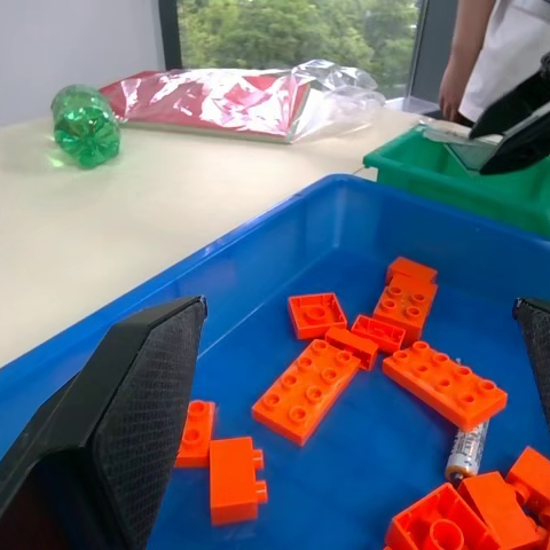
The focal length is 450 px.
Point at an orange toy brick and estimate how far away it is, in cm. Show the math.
Position in the image: (465, 398)
Endpoints: (401, 350), (492, 416)
Span in pixels = sqrt((492 - 401)^2 + (416 - 350)^2) = 112 px
Real span: about 5.6 cm
Distance = focal length * real span / span in pixels = 450 * 5.6 / 112 = 22.5 cm
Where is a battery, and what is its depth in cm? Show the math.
Position in the image: (463, 464)
Endpoints: (452, 449), (481, 455)
Span in pixels = sqrt((481 - 452)^2 + (455 - 449)^2) = 30 px
Real span: about 1.3 cm
Distance = focal length * real span / span in pixels = 450 * 1.3 / 30 = 19.5 cm
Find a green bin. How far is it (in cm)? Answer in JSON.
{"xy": [417, 171], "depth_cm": 31.9}
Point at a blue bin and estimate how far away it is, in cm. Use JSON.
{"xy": [374, 457], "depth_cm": 20.8}
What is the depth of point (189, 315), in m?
0.091
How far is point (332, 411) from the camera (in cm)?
22.7
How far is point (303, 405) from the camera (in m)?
0.218
